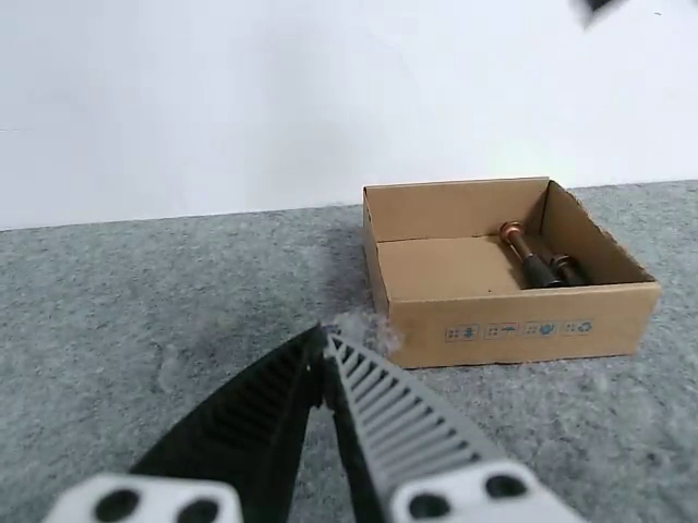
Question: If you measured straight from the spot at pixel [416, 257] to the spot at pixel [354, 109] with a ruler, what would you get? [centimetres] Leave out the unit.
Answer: 14.7

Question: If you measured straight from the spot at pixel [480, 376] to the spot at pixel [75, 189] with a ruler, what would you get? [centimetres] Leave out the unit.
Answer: 39.0

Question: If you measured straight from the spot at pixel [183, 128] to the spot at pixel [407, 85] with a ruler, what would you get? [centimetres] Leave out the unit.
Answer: 19.9

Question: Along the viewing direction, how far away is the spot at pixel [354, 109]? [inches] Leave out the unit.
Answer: 17.2

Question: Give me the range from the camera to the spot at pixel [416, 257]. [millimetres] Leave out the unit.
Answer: 393

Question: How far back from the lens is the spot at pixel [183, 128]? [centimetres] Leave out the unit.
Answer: 43.2

